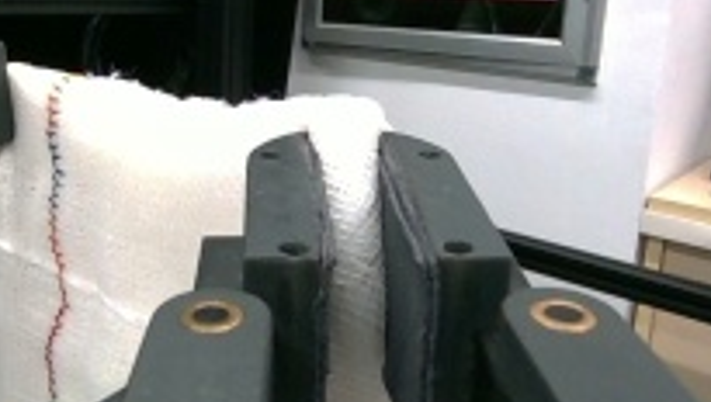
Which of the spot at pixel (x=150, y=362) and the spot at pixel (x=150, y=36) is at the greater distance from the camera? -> spot at pixel (x=150, y=36)
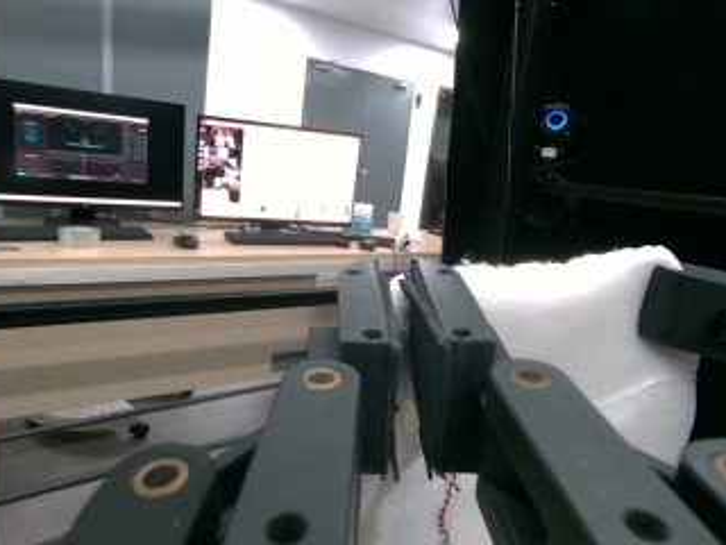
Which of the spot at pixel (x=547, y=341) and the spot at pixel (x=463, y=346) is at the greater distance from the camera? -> spot at pixel (x=547, y=341)
